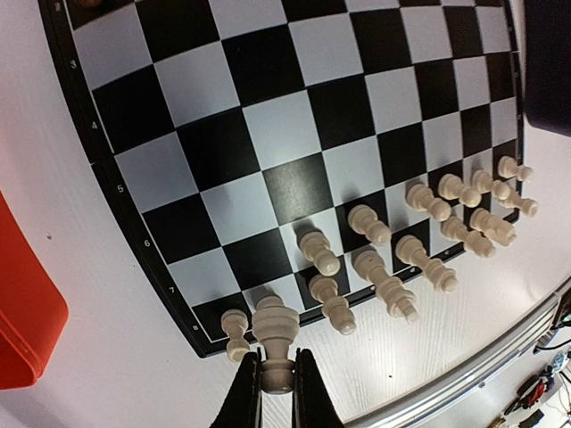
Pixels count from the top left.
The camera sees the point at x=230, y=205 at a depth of 14.9cm.
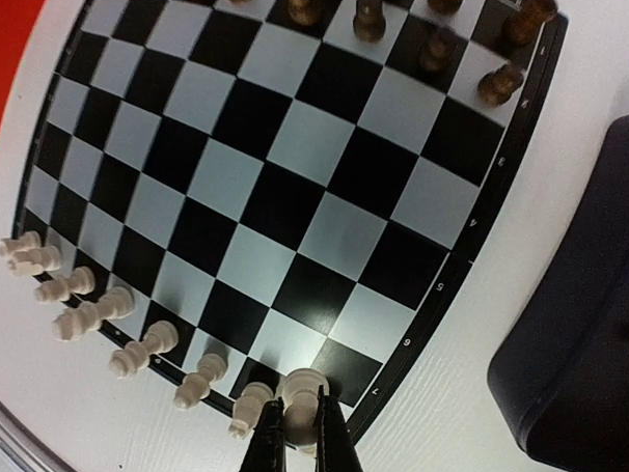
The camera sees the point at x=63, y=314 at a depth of 14.0cm.
